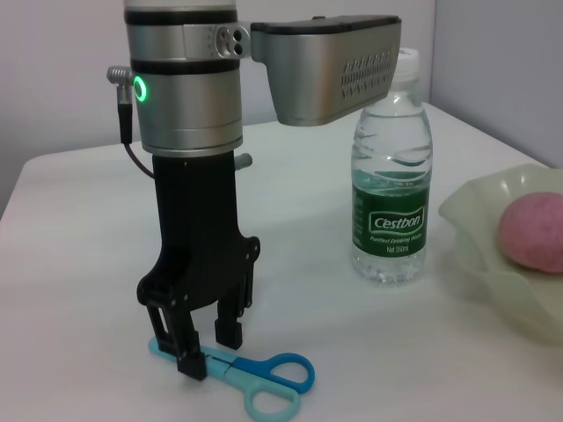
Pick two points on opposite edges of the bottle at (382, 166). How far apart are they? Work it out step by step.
Physical size ≈ 5.8 cm
Edge pixels: (351, 166), (431, 166)
Size in the image = 431 - 351 = 80 px
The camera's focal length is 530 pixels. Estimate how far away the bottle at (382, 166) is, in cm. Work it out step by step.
Distance from the camera = focal length × physical size / size in the image = 530 × 5.8 / 80 = 38.4 cm
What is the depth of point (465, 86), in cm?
77.3
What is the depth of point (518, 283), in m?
0.327
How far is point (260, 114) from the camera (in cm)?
82.5
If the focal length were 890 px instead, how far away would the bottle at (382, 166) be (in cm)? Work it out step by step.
Distance from the camera = focal length × physical size / size in the image = 890 × 5.8 / 80 = 64.5 cm
